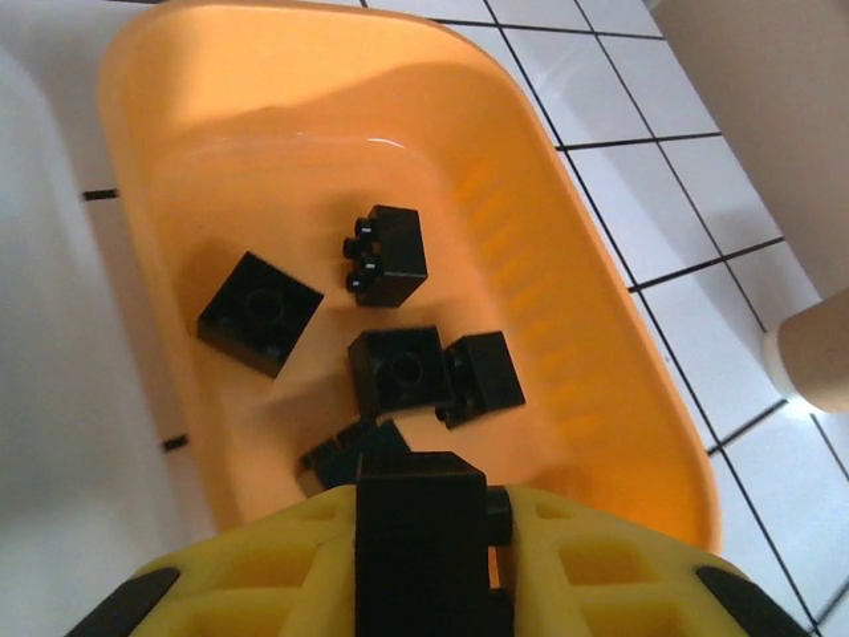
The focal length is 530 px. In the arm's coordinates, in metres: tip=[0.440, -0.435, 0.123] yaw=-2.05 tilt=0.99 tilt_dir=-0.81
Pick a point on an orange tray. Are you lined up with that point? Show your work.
Orange tray: at (263, 120)
Going straight down, the gripper lands at: (429, 512)
Error right in the image ≈ -0.035 m
Error up in the image ≈ 0.165 m
Image right, in the arm's axes = (cos(yaw), sin(yaw)) = (cos(-2.05), sin(-2.05)) = (-0.461, -0.887)
Image up, in the arm's axes = (-sin(yaw), cos(yaw)) = (0.887, -0.461)
Move = error right × image right + error up × image up = -0.035 × (-0.461, -0.887) + 0.165 × (0.887, -0.461) = (0.162, -0.045) m
Target = tip + move = (0.440, -0.435) + (0.162, -0.045) = (0.602, -0.480) m
Length of the move = √(0.162² + (-0.045)²) = 0.168 m
Lined up (within 0.02 m)? 0.168 ≥ 0.02, so no
